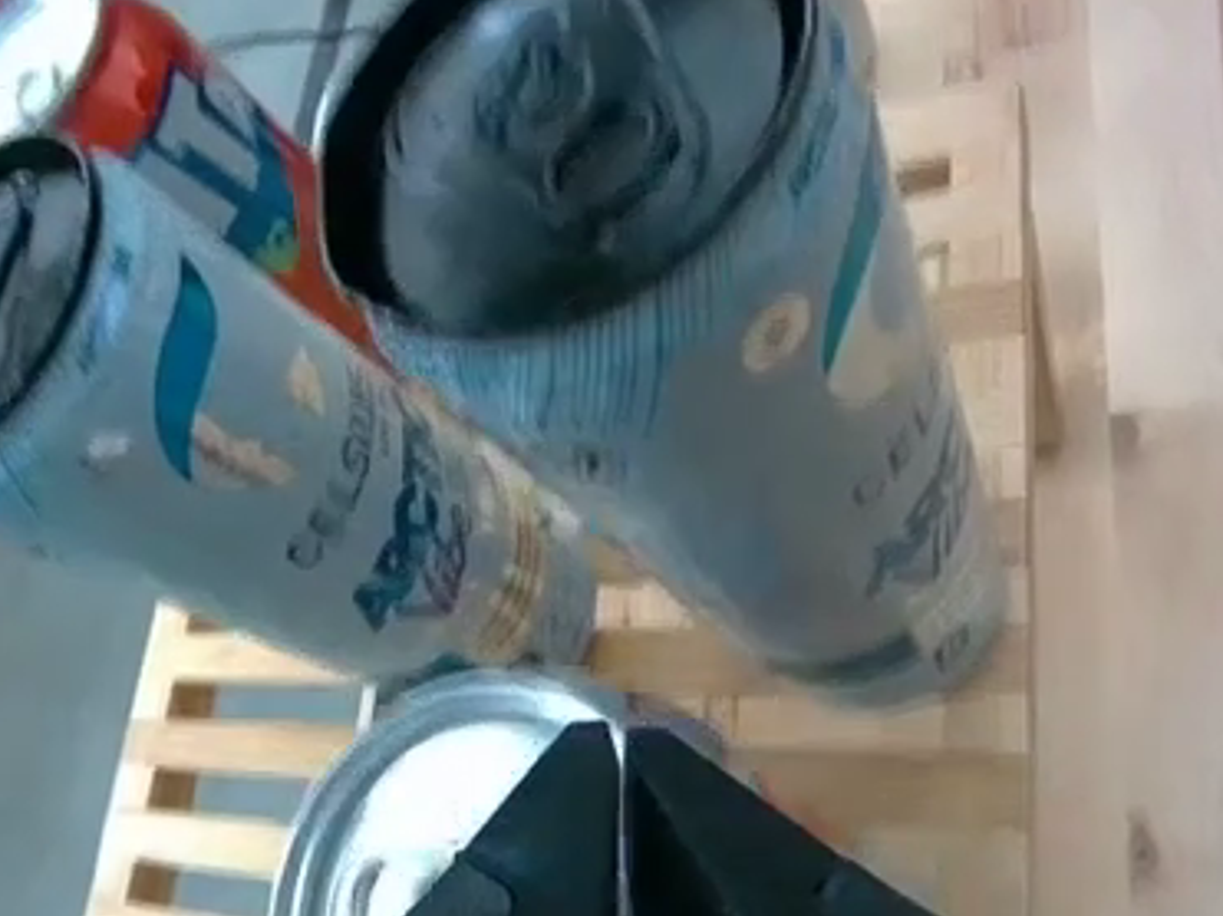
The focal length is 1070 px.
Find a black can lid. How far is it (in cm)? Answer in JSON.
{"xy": [558, 116], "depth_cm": 10.2}
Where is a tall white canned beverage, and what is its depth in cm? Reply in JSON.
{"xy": [90, 387], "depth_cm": 13.6}
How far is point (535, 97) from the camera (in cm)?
10.4
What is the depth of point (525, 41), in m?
0.108
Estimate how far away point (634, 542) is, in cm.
13.6
